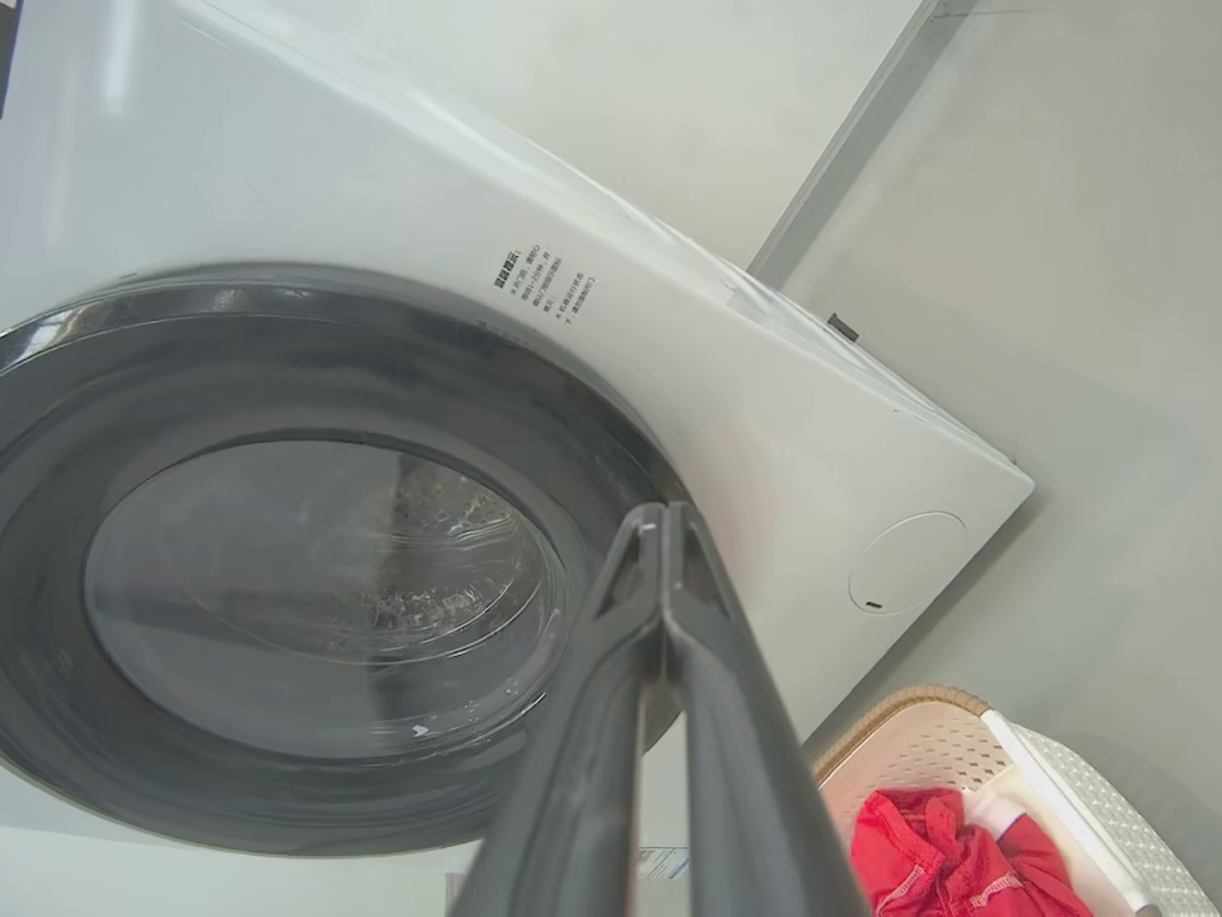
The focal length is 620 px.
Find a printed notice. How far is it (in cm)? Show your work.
Pixel: (539, 278)
Edge pixels: (504, 258), (583, 304)
Size in pixels = sqrt((583 - 504)**2 + (304 - 258)**2) = 91 px
Real size ~ 4.9 cm
Distance from the camera = focal length * real size / size in pixels = 620 * 4.9 / 91 = 33.4 cm
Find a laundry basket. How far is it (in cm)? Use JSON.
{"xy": [928, 740], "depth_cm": 47.3}
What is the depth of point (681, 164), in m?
0.903
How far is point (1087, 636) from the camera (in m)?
0.482
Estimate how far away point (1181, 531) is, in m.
0.450
